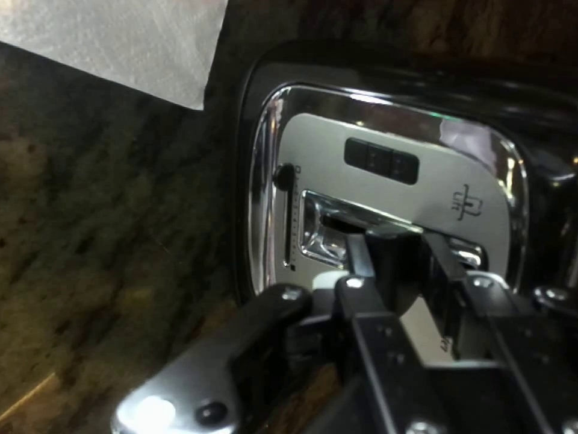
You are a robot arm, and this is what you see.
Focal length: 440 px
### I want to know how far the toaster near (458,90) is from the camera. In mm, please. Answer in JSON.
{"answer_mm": 167}

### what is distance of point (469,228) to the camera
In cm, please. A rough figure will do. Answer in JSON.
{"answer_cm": 16}

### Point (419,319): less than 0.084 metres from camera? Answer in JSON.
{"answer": false}

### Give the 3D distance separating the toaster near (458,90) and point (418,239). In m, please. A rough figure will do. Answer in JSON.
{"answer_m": 0.06}

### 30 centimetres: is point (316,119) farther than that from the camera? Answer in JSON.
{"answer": false}

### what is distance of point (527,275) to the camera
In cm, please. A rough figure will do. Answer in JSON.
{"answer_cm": 15}

